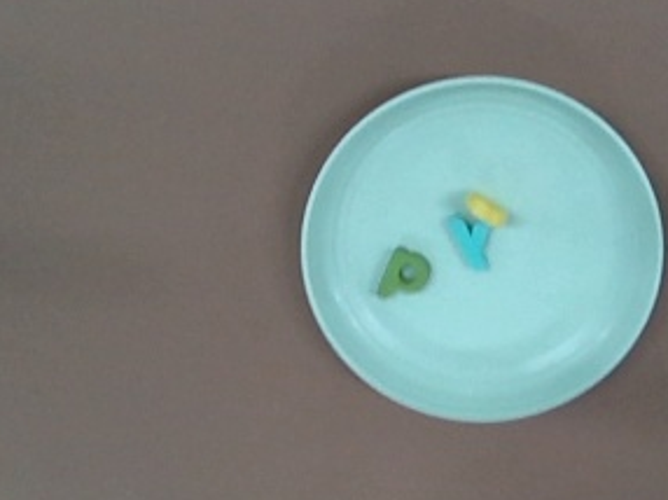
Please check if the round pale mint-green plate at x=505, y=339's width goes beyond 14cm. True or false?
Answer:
True.
